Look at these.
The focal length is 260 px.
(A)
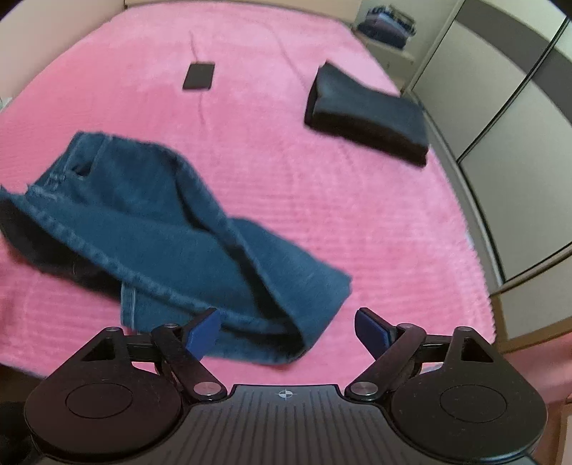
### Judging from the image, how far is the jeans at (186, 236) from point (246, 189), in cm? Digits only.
14.4

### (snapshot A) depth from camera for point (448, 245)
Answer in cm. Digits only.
48.2

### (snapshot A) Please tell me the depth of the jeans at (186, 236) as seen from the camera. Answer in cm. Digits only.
32.6

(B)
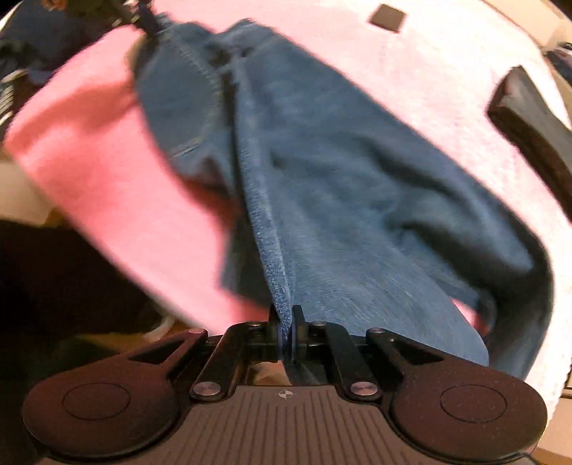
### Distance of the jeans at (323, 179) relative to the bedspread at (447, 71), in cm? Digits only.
40.5

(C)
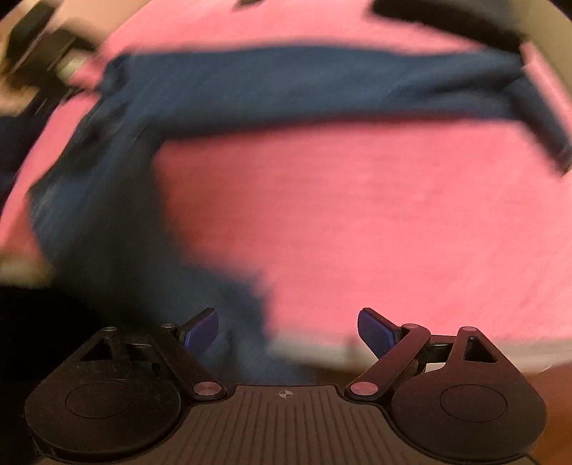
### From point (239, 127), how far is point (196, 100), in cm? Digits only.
10.7

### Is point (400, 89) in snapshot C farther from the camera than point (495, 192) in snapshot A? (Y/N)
N.

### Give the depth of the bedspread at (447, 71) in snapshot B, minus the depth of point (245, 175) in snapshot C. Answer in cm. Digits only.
8.2

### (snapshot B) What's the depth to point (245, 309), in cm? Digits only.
25.2

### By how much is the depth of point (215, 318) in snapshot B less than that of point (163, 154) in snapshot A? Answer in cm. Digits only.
12.3

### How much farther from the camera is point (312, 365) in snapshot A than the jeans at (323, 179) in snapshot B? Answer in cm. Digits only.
5.0

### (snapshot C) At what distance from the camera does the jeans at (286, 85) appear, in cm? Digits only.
30.8

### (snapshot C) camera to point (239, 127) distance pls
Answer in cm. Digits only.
29.9

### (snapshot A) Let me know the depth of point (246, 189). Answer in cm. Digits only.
42.6

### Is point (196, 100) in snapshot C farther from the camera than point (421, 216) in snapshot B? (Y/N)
Y.

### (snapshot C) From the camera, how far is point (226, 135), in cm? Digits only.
30.0

